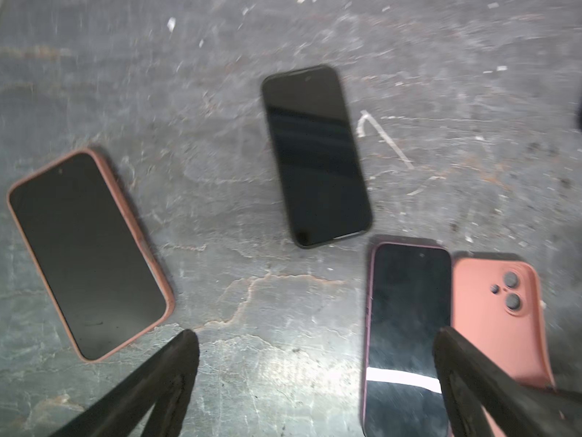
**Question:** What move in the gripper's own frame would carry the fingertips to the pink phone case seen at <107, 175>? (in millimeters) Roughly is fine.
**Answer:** left: 172 mm, up: 19 mm and forward: 133 mm

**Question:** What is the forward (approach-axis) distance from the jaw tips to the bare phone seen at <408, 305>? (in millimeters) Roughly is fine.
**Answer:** 87 mm

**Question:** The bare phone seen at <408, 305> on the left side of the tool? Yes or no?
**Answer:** no

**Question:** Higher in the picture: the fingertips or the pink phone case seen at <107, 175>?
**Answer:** the pink phone case seen at <107, 175>

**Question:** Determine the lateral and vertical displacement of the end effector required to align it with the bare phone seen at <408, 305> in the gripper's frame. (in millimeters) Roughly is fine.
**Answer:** right: 79 mm and down: 74 mm

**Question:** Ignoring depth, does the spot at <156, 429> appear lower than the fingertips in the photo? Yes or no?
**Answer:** yes

